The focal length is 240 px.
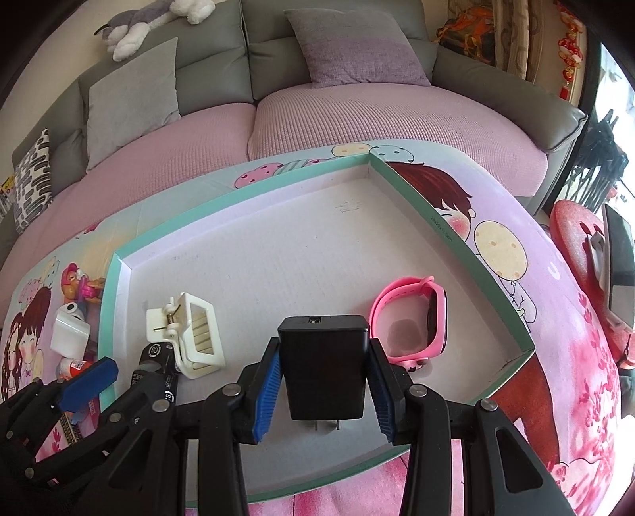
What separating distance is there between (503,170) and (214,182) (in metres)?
0.593

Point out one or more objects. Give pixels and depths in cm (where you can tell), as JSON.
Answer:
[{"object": "red stool", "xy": [575, 237]}, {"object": "pink watch", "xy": [412, 317], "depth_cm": 15.6}, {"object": "black power adapter", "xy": [324, 369], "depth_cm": 10.4}]

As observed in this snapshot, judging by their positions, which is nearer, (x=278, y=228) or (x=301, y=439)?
(x=301, y=439)

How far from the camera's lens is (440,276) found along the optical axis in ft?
0.564

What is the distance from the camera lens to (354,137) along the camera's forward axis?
350 millimetres

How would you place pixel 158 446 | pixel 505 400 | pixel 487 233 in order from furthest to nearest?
pixel 487 233, pixel 505 400, pixel 158 446

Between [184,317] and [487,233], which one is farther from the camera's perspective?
[487,233]

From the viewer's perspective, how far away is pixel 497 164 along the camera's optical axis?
398 millimetres

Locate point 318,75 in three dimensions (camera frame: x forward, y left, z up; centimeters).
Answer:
(51.1, 0.9, 57.9)

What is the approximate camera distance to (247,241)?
20.7cm

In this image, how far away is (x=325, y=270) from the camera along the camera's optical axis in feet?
0.602

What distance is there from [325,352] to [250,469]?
9.7 centimetres

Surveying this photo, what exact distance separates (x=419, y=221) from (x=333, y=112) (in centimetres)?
33.1

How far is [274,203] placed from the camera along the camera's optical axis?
0.743 feet

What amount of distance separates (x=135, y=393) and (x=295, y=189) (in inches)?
8.39

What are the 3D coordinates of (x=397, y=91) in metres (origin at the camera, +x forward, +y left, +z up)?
(0.481, -0.199, 0.500)

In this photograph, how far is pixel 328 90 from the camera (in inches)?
19.34

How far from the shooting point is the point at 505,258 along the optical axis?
0.169 m
